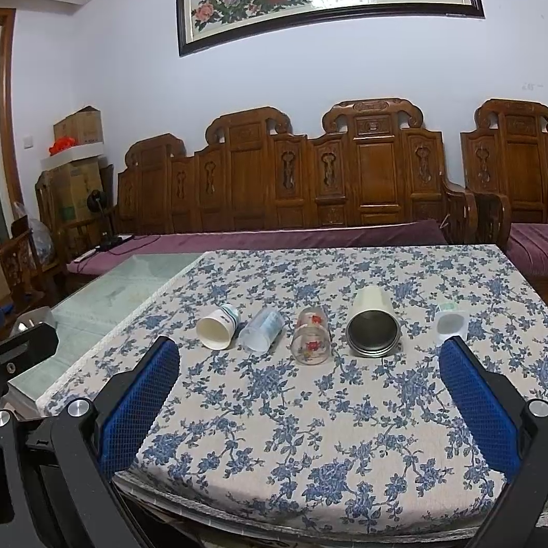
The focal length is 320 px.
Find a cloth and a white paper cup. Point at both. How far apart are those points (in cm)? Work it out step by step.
Cloth: at (540, 251), depth: about 97.7 cm
White paper cup: at (217, 328), depth: about 56.5 cm
Gap across the image: about 104.8 cm
Depth gap = 97.7 - 56.5 = 41.2 cm
Total distance = sqrt(gap across the image^2 + depth gap^2) = sqrt(104.8^2 + 41.2^2) = 112.6 cm
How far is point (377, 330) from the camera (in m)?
0.531
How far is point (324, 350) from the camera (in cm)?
52.8
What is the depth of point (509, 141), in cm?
136.3
